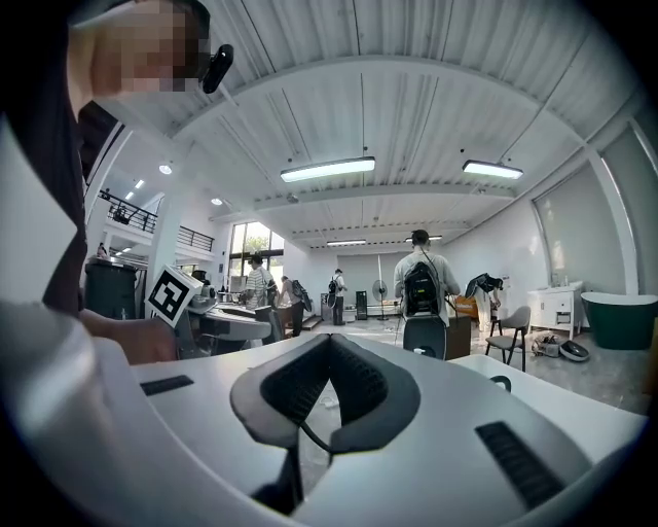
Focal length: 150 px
The surface at (440, 141) from the surface at (193, 197), distance?
9.4 m.

The surface at (313, 294) from the surface at (349, 314), distance?
1.6 m.

The surface at (351, 257) from the surface at (317, 302), distance?
2.2 m.

Does the camera see the surface at (330, 223) from a shorter distance than the surface at (440, 141)? Return a boolean.
False

Find the depth of the surface at (317, 302).
5.9 m.

Work out how far the surface at (193, 197) is from the camera's viewpoint.
6.0 m.

So how far away from us is the surface at (313, 294) in this picture?
5.9 m.

